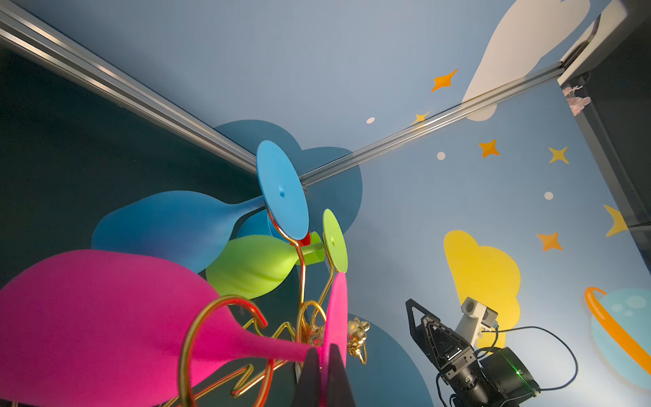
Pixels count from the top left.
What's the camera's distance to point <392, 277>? 78.1cm
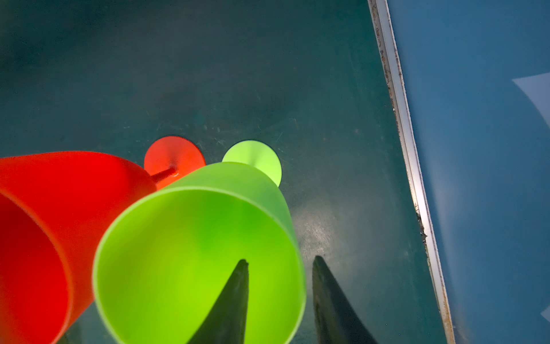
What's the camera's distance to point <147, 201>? 7.7cm
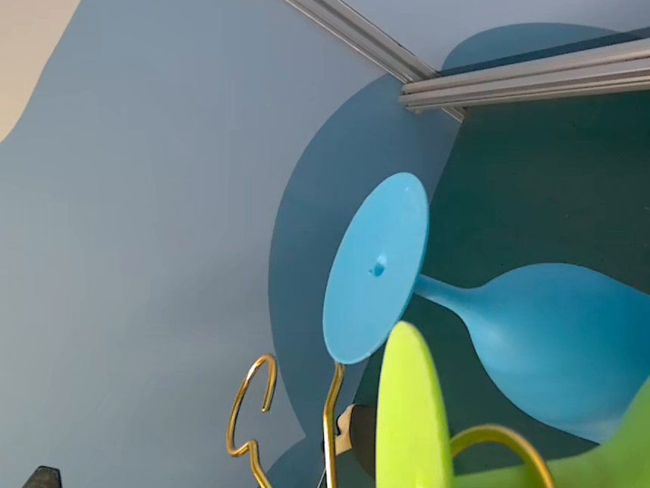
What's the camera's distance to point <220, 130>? 74.6cm
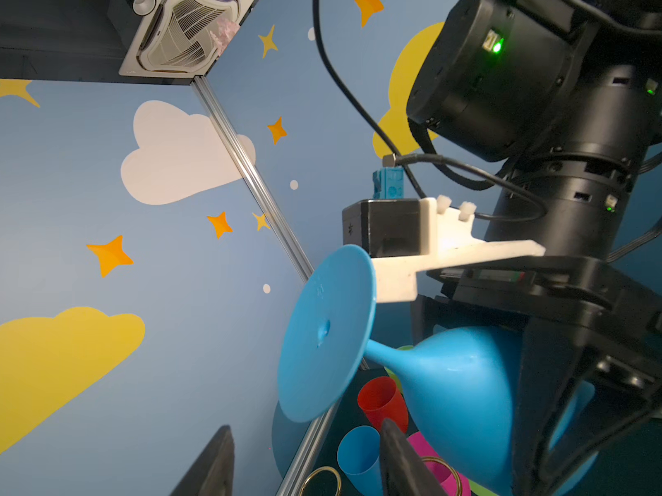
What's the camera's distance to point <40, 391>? 32.3cm
